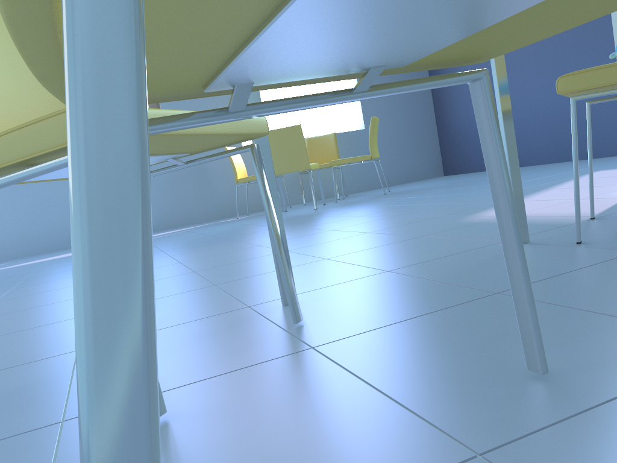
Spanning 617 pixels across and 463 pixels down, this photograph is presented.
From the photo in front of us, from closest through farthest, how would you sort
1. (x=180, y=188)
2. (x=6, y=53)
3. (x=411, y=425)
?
(x=411, y=425) → (x=6, y=53) → (x=180, y=188)

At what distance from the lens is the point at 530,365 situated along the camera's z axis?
0.58 metres

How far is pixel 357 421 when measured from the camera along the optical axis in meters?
0.55

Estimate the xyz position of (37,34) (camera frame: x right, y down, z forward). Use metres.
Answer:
(-0.12, -0.09, 0.23)

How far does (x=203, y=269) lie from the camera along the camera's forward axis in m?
1.93

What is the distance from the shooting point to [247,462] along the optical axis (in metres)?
0.50

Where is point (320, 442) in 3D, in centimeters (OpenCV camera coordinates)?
(1, 20, 52)

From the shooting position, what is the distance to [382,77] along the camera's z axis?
6261 millimetres

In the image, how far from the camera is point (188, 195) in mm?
5506

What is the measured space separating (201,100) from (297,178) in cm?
132

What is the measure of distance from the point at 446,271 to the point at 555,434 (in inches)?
28.7

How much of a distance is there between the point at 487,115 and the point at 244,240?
7.57 ft

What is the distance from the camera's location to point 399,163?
637 cm

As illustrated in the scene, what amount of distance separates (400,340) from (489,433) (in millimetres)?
294

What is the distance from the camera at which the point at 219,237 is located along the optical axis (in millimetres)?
3264

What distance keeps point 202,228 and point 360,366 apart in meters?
4.02

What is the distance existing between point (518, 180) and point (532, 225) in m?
0.32

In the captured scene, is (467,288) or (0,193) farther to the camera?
(0,193)

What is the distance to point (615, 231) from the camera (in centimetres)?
129

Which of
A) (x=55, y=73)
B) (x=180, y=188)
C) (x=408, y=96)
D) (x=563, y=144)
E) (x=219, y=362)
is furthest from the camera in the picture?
(x=408, y=96)

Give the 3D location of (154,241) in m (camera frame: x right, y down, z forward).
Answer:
(-1.14, 0.07, 3.95)

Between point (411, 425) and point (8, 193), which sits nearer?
point (411, 425)

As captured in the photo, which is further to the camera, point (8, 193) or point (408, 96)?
point (408, 96)
